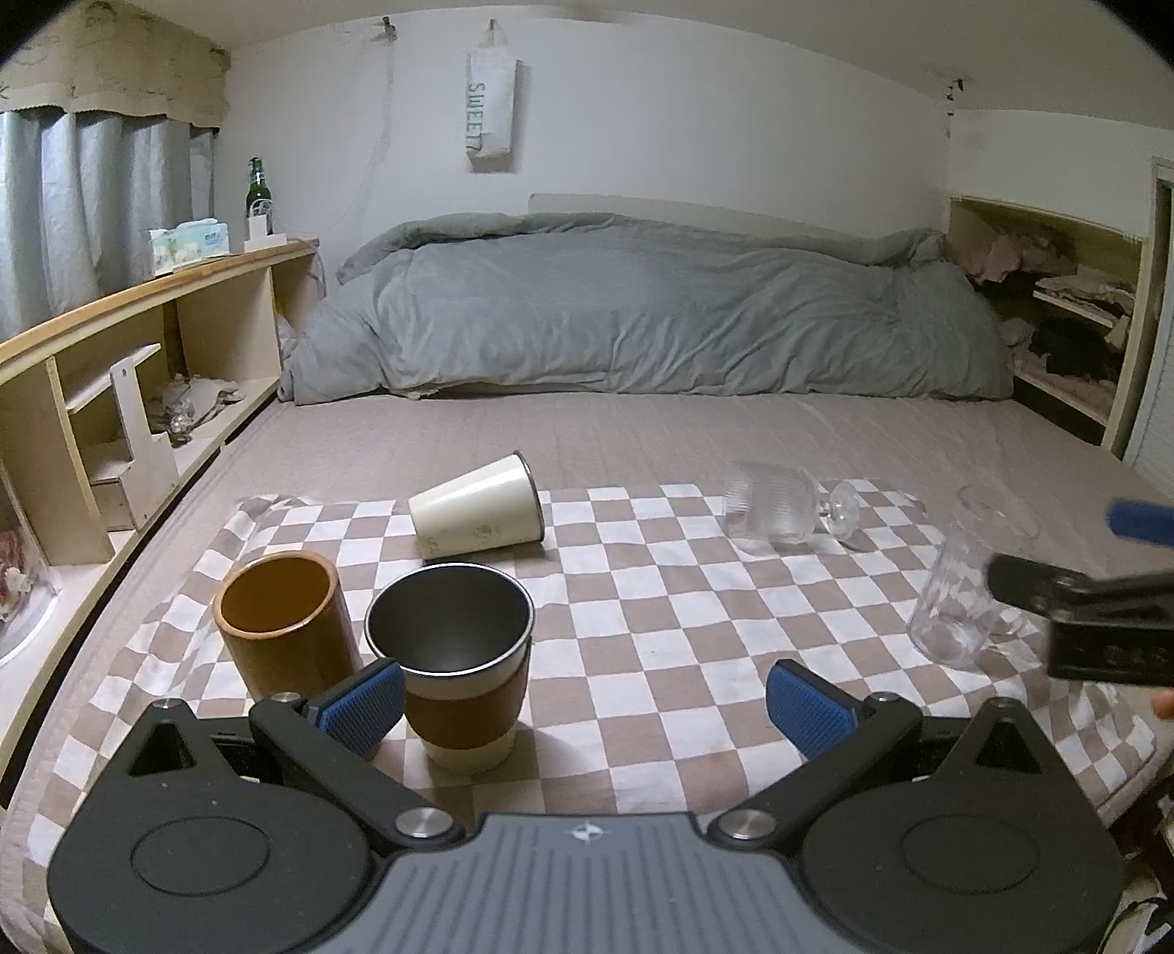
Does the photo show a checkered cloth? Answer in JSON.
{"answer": true}
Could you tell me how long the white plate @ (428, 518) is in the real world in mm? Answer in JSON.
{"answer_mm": null}
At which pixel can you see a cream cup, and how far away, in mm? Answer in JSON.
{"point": [475, 509], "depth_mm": 443}
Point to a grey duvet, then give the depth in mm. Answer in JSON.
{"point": [646, 315], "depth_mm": 1078}
